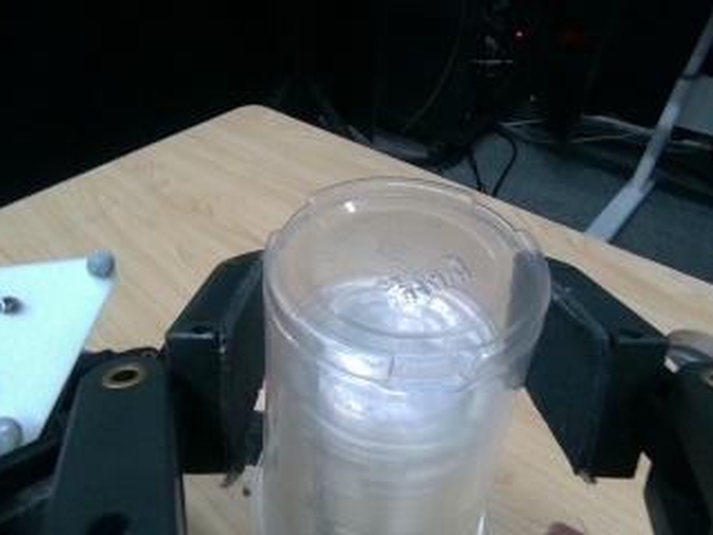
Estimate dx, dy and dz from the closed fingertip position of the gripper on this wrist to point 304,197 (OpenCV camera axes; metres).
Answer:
(-0.057, -0.075, 0.361)

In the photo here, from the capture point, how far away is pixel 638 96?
1870 millimetres

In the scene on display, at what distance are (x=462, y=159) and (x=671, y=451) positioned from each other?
1.76 metres

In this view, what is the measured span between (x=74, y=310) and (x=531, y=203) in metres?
1.58

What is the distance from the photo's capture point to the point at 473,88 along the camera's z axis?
5.385ft

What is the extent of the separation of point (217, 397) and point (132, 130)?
3.735ft

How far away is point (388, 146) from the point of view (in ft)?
5.71

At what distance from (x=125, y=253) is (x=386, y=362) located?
0.39 metres

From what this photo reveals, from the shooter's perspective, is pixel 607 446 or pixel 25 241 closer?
pixel 607 446

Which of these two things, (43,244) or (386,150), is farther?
(386,150)

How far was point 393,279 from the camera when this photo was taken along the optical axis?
86 mm

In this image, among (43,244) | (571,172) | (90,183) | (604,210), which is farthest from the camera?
(571,172)

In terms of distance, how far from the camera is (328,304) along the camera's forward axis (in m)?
0.08

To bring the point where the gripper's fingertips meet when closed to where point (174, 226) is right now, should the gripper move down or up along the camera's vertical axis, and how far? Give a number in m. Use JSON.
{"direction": "up", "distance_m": 0.044}

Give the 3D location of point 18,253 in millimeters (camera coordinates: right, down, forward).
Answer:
(-286, -12, 400)

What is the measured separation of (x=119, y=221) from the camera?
1.429 feet

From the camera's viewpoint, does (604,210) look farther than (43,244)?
Yes

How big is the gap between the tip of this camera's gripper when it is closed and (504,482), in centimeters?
20.6

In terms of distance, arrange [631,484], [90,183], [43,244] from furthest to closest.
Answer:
[90,183] > [43,244] > [631,484]

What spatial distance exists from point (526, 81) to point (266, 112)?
5.635ft

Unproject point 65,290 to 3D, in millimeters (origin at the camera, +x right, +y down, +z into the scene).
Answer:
(-68, 5, 111)

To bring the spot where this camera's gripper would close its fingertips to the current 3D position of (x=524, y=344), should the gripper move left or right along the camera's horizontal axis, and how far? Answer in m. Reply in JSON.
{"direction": "right", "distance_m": 0.021}

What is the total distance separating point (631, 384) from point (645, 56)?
2.14 meters

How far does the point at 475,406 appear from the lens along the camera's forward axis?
7.9 cm

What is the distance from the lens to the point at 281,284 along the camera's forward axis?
0.08 m

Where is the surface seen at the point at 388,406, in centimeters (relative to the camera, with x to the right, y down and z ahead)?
(0.5, 2.2, 7.6)

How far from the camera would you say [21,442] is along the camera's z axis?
0.08 meters
